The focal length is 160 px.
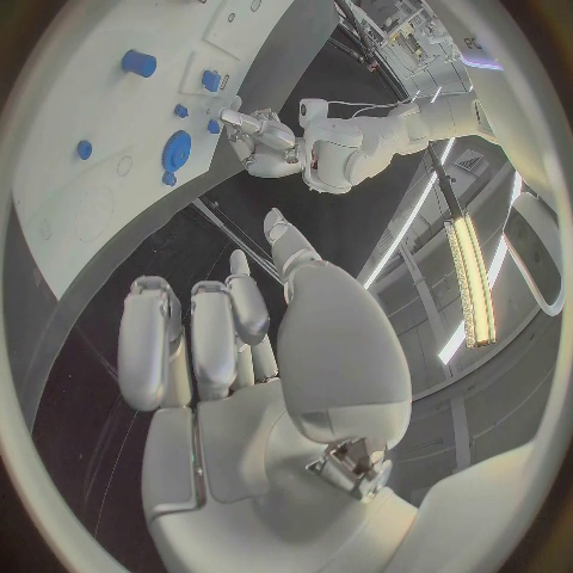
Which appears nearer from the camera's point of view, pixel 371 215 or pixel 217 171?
pixel 217 171

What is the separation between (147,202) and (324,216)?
3.660ft

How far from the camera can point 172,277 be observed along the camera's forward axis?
28.65 inches

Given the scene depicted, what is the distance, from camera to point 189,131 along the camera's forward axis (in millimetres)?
202

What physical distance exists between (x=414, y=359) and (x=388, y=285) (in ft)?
3.81

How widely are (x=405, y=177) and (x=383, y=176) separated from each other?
253mm

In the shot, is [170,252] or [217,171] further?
[170,252]

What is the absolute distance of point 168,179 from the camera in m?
0.21

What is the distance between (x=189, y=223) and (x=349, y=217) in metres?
1.12

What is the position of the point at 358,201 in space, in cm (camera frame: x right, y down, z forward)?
(59.8, -52.3, 108.6)

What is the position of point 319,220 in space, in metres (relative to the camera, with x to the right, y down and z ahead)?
(0.287, -0.392, 1.138)

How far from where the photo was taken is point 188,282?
2.532ft

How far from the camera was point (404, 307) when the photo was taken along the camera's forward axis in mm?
2219

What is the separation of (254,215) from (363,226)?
843mm

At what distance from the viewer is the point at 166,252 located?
73.6 cm

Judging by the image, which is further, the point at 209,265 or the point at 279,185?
the point at 279,185

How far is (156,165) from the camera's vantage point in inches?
7.07

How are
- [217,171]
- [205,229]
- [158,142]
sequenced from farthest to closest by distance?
[205,229], [217,171], [158,142]

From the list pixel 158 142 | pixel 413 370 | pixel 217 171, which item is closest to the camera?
pixel 158 142

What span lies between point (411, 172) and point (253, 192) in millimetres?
1360

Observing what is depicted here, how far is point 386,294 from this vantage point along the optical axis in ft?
8.45

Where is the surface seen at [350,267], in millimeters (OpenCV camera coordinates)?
(581, -122, 1268)

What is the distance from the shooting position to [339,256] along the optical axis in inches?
48.69
